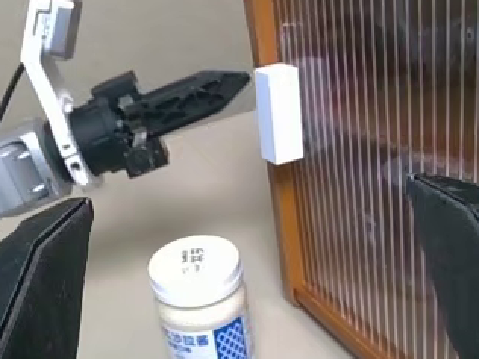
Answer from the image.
the handle len: 63 millimeters
required jaw opening for the handle: 27 millimeters
